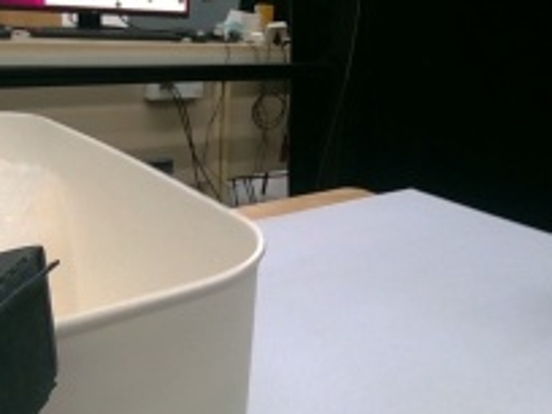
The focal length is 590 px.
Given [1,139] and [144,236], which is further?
[1,139]

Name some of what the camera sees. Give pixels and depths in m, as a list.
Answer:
- bin (133, 274): 0.248 m

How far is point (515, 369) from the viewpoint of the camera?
15.16 inches

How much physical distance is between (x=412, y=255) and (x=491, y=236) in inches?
4.53

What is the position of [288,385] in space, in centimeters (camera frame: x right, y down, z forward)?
(0.7, 10.8, 35.2)

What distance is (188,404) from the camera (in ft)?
0.466

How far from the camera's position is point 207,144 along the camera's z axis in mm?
1802

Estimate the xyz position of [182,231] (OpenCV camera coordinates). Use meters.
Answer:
(-0.033, 0.009, 0.208)

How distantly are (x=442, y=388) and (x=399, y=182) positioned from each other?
4.542ft

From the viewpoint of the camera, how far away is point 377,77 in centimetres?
163.1

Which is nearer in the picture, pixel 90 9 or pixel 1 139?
pixel 1 139

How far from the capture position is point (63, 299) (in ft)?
1.031

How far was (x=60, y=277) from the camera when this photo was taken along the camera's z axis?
31.5 centimetres

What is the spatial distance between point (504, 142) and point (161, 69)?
81.8 cm

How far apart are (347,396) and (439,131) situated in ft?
4.340

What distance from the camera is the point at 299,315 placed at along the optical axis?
0.437 meters

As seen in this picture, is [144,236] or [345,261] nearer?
[144,236]

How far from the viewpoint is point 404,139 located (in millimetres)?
1674
